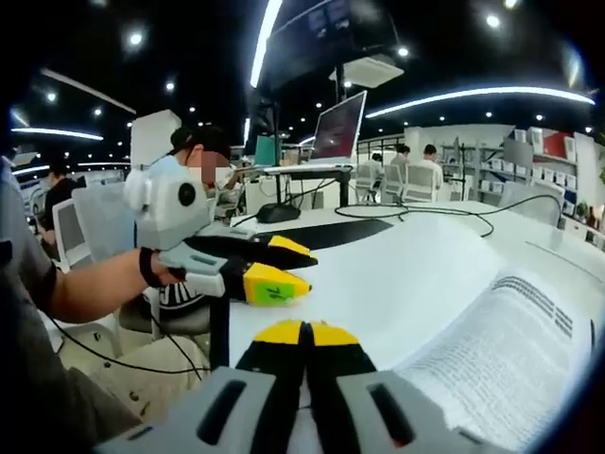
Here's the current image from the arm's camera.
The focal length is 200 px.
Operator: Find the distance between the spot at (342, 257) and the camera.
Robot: 23.9 cm.
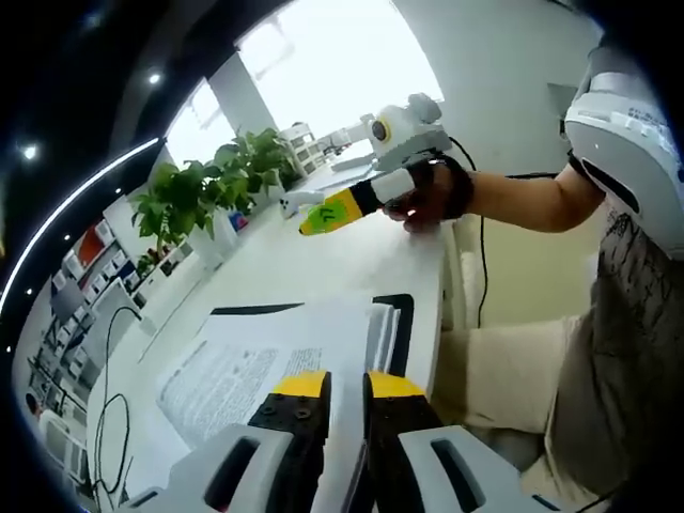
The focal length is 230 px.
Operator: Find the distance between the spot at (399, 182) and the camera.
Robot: 17.0 cm.
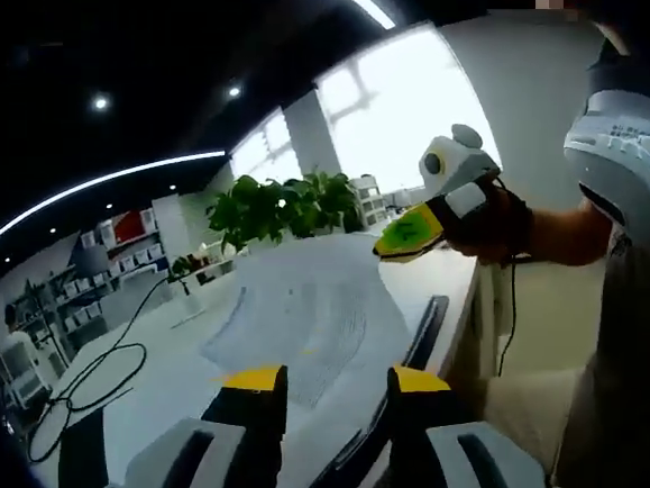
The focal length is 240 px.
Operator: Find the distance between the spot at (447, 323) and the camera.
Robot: 19.9 cm.
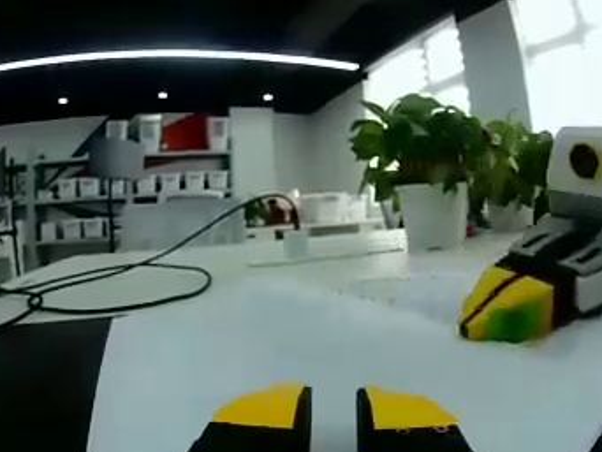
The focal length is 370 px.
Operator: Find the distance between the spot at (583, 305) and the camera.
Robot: 15.7 cm.
